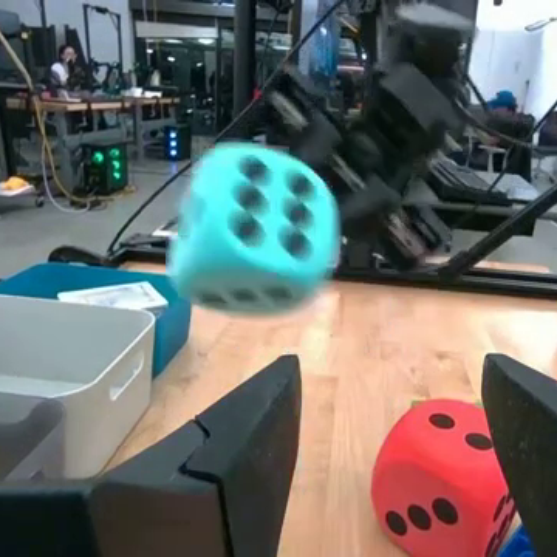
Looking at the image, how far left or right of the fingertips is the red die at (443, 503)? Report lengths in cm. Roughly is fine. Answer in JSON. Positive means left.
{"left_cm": -5}
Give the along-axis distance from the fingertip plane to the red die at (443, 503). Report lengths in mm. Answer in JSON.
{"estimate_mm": 134}
